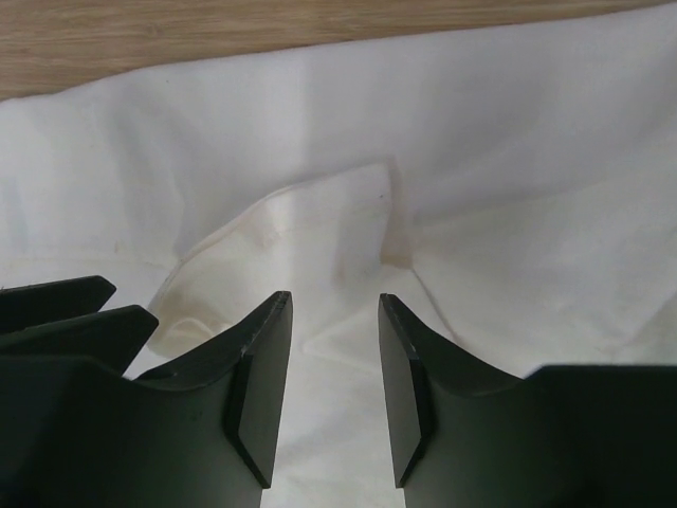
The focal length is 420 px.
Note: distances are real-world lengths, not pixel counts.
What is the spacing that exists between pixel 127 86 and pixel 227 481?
0.24m

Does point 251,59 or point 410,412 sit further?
point 251,59

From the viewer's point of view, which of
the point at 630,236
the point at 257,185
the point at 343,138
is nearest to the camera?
the point at 630,236

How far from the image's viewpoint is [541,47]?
144 mm

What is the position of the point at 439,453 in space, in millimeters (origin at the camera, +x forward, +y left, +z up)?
(65, -16, -31)

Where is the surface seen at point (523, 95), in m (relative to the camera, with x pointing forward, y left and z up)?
(0.150, -0.067, 0.058)

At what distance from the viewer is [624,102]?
137mm

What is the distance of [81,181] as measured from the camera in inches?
10.90

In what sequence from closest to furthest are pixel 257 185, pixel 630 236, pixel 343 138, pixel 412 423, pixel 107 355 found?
pixel 412 423, pixel 630 236, pixel 107 355, pixel 343 138, pixel 257 185

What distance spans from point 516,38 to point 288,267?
138 millimetres

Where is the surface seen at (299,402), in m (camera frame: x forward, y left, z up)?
(0.235, 0.023, -0.085)

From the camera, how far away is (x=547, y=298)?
6.28 inches

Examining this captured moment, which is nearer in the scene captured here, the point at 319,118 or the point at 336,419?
the point at 319,118

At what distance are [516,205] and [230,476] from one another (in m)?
0.13

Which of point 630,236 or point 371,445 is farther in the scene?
point 371,445

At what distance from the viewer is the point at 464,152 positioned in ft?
0.54

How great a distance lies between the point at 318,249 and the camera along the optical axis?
0.660 feet

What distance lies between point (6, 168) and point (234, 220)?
0.23 meters

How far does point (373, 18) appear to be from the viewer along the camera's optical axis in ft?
0.55

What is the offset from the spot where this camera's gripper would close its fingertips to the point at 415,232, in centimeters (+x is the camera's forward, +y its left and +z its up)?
(2.8, -3.5, 2.7)

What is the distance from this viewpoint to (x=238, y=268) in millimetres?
219

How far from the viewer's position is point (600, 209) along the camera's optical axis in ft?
0.48

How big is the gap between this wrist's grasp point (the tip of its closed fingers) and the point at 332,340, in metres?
0.07

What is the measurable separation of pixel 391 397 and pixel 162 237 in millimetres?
193

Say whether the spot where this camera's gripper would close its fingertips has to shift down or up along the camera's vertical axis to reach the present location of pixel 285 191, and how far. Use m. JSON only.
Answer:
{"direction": "up", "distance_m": 0.048}

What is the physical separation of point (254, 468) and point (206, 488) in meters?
0.02

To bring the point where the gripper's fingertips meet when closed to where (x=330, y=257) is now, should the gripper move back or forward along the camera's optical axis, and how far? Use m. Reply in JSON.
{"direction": "forward", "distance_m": 0.050}
